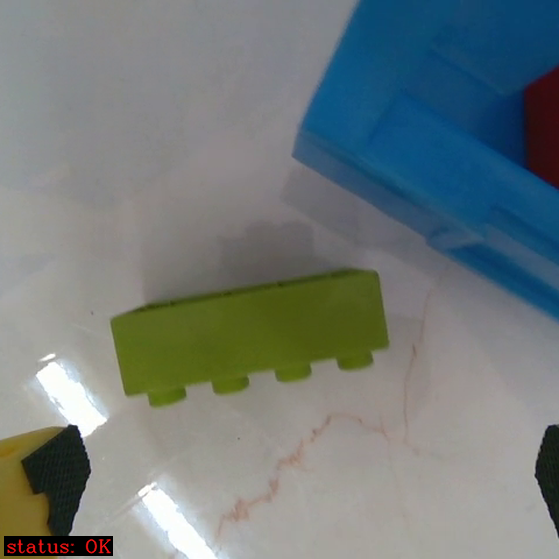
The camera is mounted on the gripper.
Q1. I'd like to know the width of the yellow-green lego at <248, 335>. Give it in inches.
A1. 0.8 in

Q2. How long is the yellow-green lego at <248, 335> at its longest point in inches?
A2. 2.5 in

